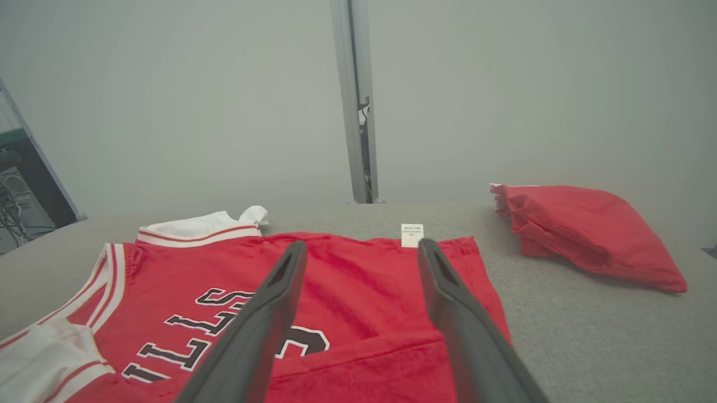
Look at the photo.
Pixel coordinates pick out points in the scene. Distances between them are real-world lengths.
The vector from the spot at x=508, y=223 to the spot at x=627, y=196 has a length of 53.4 cm.
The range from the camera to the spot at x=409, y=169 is 69.1 cm.
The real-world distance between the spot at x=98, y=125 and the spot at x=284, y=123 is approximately 52.4 cm.
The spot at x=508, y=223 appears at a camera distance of 34.8 cm.
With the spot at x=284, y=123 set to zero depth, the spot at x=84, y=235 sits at -19.7 cm.
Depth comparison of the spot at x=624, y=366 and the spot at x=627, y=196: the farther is the spot at x=627, y=196.
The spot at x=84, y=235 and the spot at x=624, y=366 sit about 73.3 cm from each other.
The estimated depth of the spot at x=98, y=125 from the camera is 72.0 cm.
